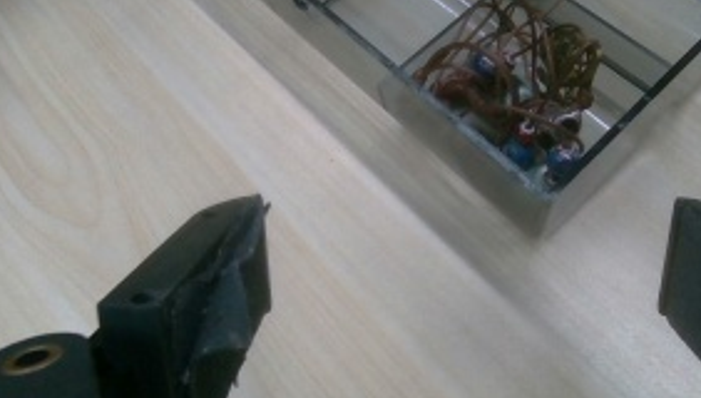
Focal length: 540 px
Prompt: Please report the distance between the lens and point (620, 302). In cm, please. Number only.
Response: 14.4

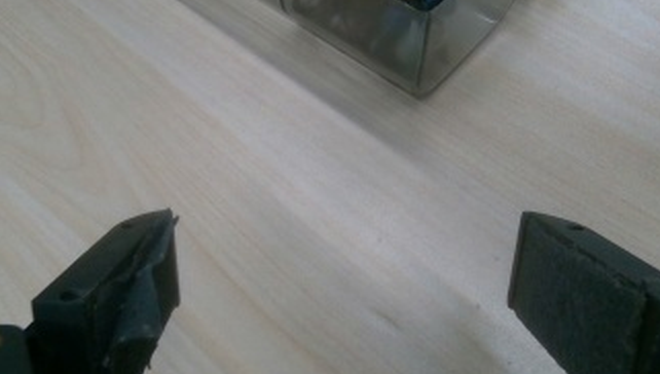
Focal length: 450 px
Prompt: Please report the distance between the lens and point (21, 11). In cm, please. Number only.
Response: 19.9

